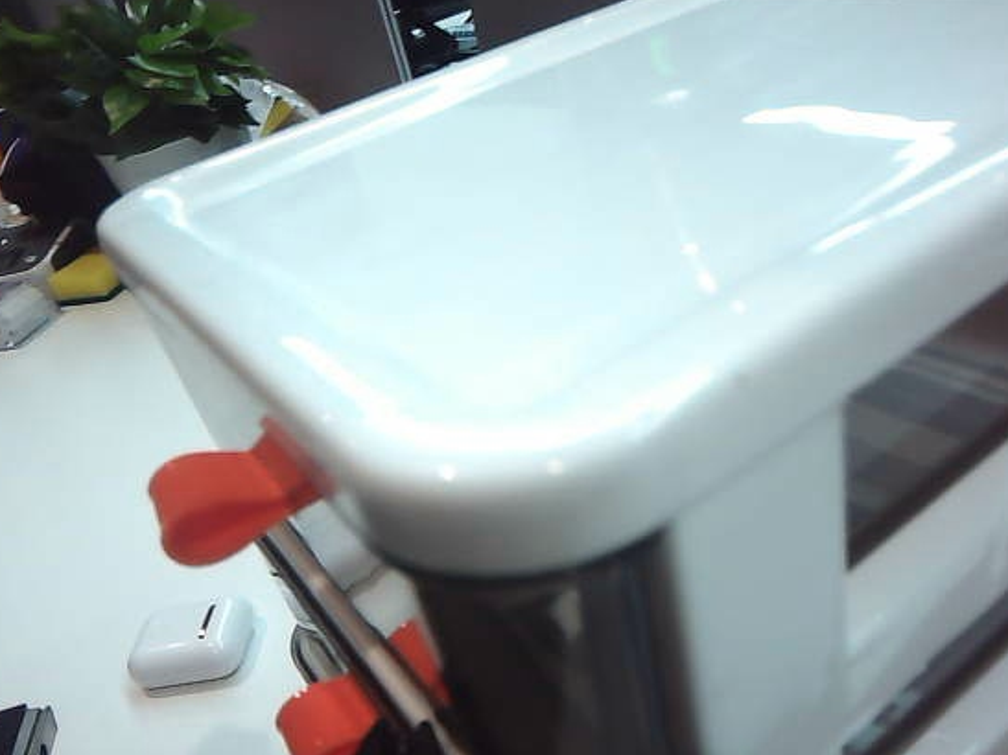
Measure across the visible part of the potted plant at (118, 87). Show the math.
True size ≈ 23.6 cm
Opposite edges: (5, 109), (253, 62)
Size in pixels = √((253 - 5)² + (109 - 62)²) = 252 px
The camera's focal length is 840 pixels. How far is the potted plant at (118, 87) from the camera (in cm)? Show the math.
Depth = focal length × true size / size in pixels = 840 × 23.6 / 252 = 78.7 cm
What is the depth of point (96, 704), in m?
0.400
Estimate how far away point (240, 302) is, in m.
0.093
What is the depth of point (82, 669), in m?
0.422
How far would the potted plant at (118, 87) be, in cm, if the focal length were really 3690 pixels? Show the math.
Depth = focal length × true size / size in pixels = 3690 × 23.6 / 252 = 345.6 cm
